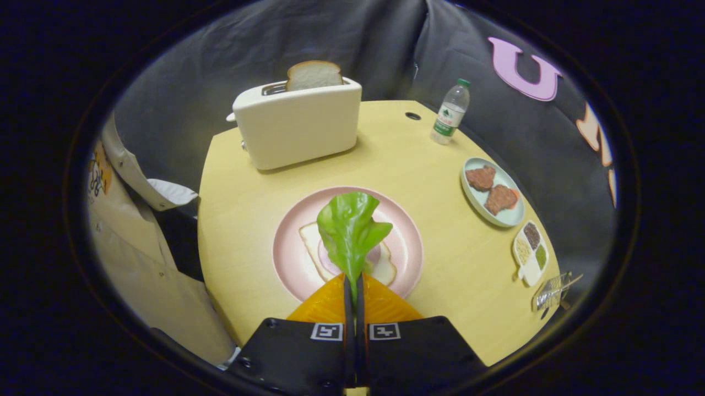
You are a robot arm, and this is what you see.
The round pale-yellow wooden desk near (440, 264) is how far from the green lettuce leaf near (350, 228) in cm? A rough figure will do. -> About 21 cm apart.
Depth of the round pink plate near (288, 258) from the viewer in cm? A rough figure will do. -> The round pink plate near (288, 258) sits about 22 cm away.
From the camera's viewpoint, is the flat bread slice near (314, 247) closer in than the green lettuce leaf near (350, 228)? Return a boolean. -> false
Need to know if the point at (215, 153) is further from the camera than the cream toaster near (299, 129). Return a boolean. -> true
Depth ordering question: the point at (421, 242) in front of the point at (318, 314) relative to the camera? Return a boolean. -> false
What's the depth to the round pale-yellow wooden desk near (440, 264) in cm? A rough figure will do. -> Roughly 26 cm.
How far into the scene is the point at (399, 193), counting from the camera in cm? A rough figure will do. -> Around 33 cm.
Would you say the point at (379, 207) or the point at (356, 142) is farther from the camera? -> The point at (356, 142) is the farther one.
